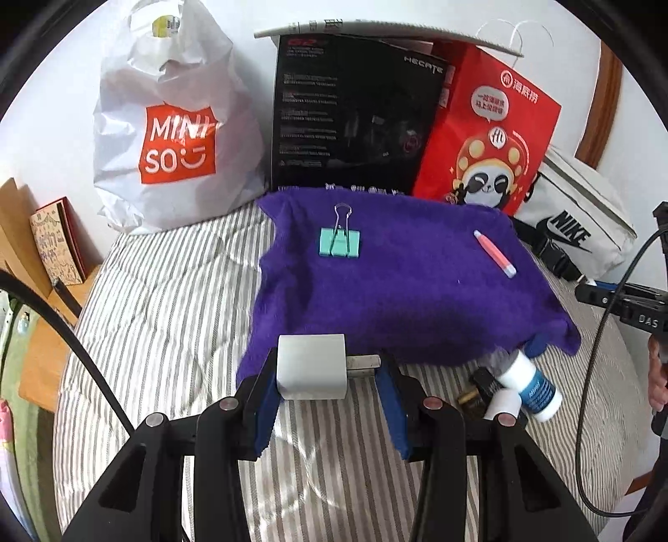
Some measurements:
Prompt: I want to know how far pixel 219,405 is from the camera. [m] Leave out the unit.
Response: 0.075

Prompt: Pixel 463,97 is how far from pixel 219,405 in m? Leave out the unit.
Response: 0.388

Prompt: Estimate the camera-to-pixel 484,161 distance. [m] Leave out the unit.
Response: 0.297

